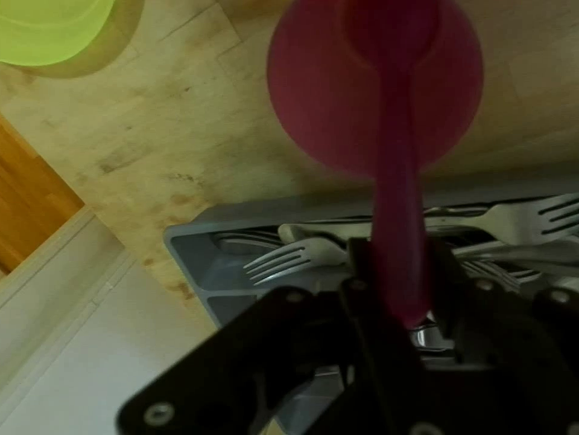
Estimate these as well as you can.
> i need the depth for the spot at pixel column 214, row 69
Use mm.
266 millimeters
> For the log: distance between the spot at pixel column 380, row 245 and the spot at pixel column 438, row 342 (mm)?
194 millimeters
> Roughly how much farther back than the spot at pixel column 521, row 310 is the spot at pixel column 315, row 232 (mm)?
176 millimeters
